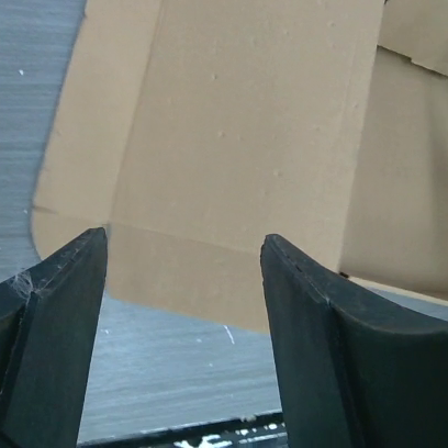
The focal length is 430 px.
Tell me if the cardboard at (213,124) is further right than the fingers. Yes.
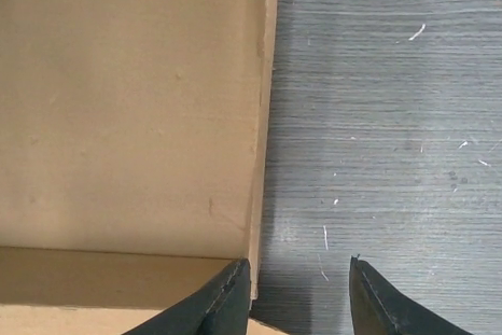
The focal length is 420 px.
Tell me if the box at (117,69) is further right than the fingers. No.
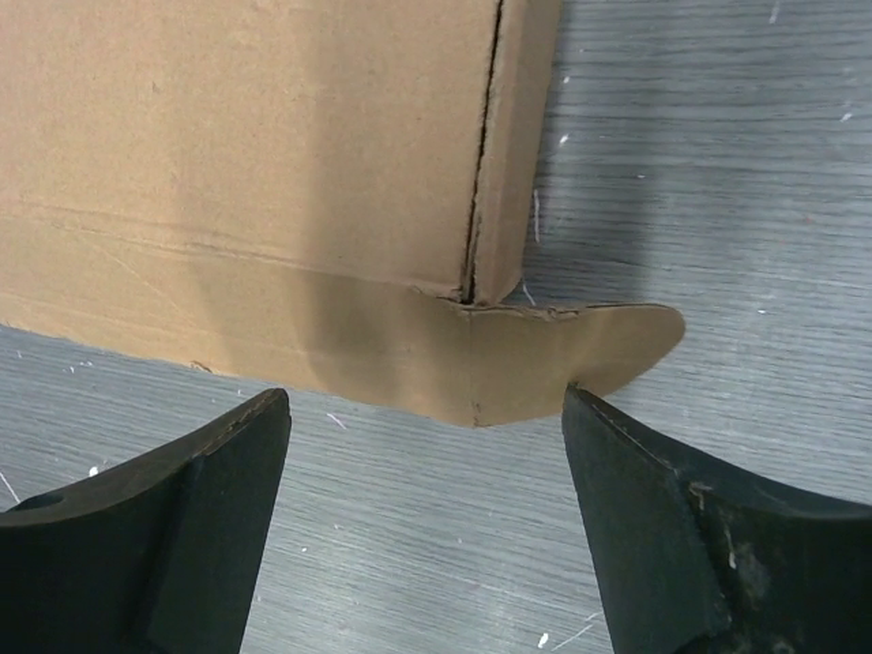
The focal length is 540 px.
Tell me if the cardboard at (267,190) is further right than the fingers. No.
